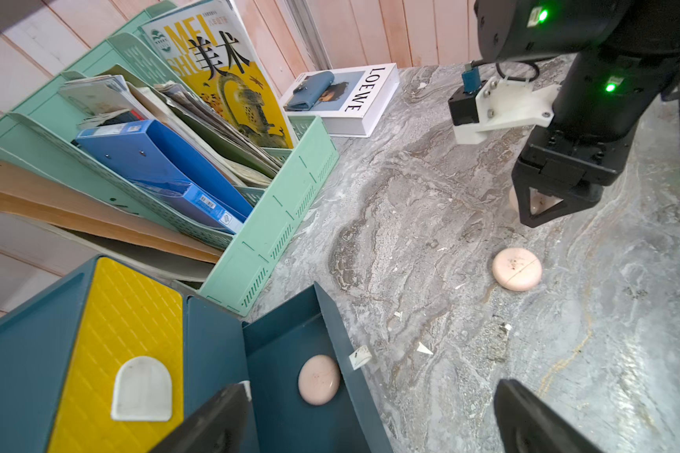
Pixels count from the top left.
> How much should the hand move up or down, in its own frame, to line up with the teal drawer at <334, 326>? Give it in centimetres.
down: 12.6
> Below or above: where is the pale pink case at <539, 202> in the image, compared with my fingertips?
Above.
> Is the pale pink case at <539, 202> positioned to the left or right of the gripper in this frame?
right
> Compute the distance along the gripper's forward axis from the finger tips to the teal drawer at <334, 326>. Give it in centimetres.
16.1
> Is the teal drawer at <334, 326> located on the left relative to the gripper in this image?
Yes.
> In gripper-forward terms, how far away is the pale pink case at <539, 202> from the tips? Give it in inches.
7.3
